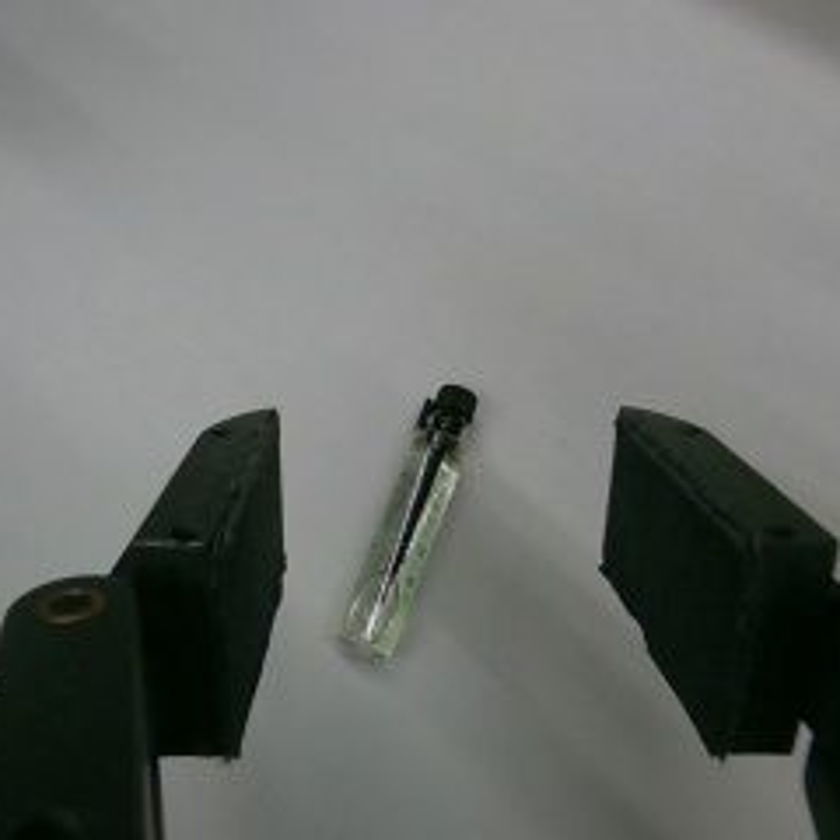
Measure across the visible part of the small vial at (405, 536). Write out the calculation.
True span ≈ 5.3 cm
Opposite edges: (362, 654), (460, 388)
Span in the image = √((460 - 362)² + (654 - 388)²) = 283 px
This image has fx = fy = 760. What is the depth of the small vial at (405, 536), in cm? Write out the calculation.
Depth = focal length × true span / span in the image = 760 × 5.3 / 283 = 14.2 cm
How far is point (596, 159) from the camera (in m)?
0.179
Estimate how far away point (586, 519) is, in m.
0.140
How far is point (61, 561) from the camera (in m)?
0.143
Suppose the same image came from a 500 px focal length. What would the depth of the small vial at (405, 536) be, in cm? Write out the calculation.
Depth = focal length × true span / span in the image = 500 × 5.3 / 283 = 9.4 cm
